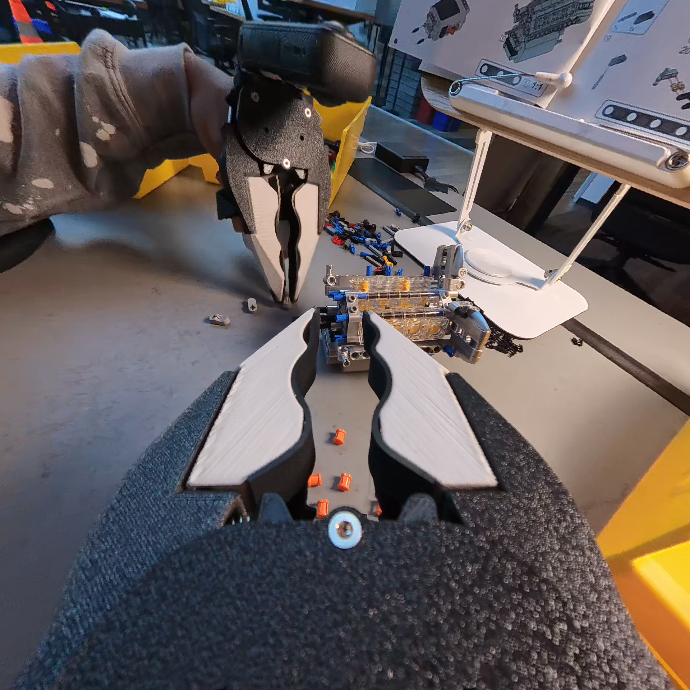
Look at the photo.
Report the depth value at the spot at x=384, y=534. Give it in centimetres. 5.1
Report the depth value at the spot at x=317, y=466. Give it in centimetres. 18.5
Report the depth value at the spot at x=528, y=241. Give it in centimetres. 46.5
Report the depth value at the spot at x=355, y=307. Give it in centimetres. 19.6
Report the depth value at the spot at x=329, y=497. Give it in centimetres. 17.5
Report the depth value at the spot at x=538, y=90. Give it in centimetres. 23.9
